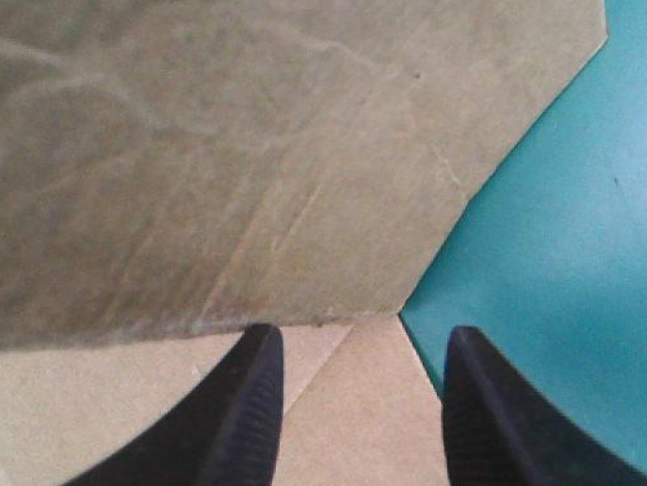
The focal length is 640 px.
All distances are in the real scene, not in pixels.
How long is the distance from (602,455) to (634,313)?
0.338ft

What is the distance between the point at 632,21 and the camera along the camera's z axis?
16.6 cm

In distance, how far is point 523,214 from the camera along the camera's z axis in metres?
0.18

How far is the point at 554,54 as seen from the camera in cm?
15.9

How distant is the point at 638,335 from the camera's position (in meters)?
0.17

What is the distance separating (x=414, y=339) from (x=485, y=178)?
5.5cm

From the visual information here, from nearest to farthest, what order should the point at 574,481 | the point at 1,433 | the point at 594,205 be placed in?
the point at 574,481
the point at 594,205
the point at 1,433

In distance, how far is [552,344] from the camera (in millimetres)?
179

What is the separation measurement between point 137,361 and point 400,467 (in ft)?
0.38

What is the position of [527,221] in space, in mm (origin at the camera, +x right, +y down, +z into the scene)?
(59, -6, 182)

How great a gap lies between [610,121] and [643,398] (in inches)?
2.93

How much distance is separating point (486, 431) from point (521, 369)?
0.329ft

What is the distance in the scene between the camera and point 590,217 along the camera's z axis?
0.17 m

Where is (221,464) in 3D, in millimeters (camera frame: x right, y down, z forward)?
(-12, 26, 77)

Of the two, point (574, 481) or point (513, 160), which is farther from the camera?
point (513, 160)

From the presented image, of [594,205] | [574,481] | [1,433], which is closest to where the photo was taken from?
[574,481]

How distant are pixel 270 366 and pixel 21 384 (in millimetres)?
224

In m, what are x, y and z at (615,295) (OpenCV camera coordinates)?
(0.079, 0.014, 0.171)

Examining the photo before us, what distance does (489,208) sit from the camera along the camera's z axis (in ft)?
0.61

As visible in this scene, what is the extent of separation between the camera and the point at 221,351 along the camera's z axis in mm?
237

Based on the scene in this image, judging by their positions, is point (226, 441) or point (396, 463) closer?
point (226, 441)

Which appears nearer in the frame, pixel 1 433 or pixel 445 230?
pixel 445 230

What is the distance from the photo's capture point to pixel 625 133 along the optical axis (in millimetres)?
168
